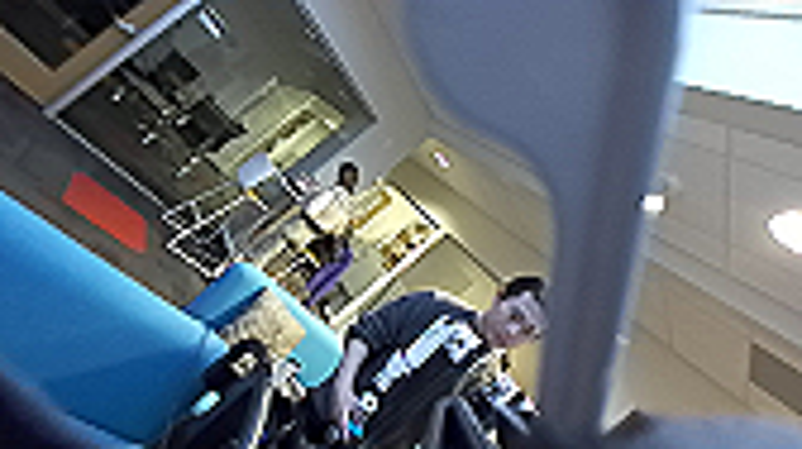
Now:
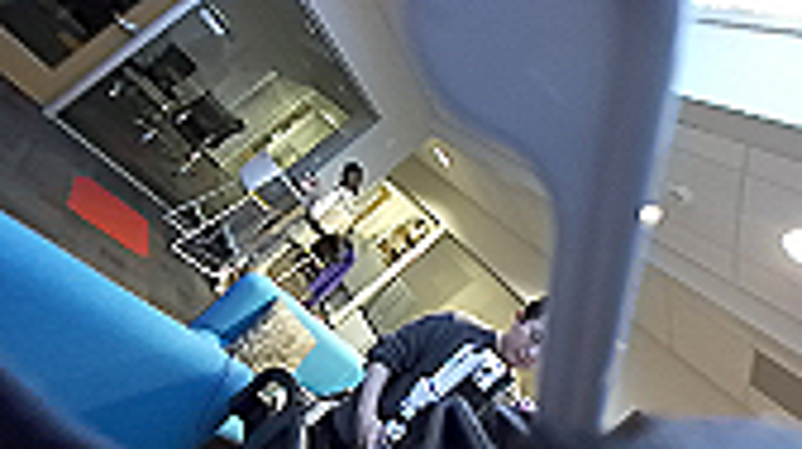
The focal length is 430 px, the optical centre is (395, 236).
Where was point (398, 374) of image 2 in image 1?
[376, 352]
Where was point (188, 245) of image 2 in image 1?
[188, 245]
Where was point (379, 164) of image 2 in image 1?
[375, 164]
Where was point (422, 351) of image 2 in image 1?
[401, 327]
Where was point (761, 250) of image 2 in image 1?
[751, 237]
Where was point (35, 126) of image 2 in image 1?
[36, 126]
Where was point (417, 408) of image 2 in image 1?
[393, 379]
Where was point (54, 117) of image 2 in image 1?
[54, 117]
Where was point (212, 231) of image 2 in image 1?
[211, 231]
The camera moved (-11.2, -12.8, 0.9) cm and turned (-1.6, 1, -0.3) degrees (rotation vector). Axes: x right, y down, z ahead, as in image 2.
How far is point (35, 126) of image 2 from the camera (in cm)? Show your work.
Same point in image 1: (36, 126)
Lens distortion: small
Corrected for the turn = (36, 126) rotated by (1.6, -1, 0.3) degrees = (21, 109)
Disparity in y = 109 - 126 = -17 px
Pixels from centre = 109 - 236 = -127 px
Depth = (focal length · move down - pixels from centre · move ahead) / disparity = (430 · (-12.8) - (-127) · 0.9) / (-17) = (-5504 - (-114.3)) / (-17) = -5389.7 / (-17) = 317.0 cm
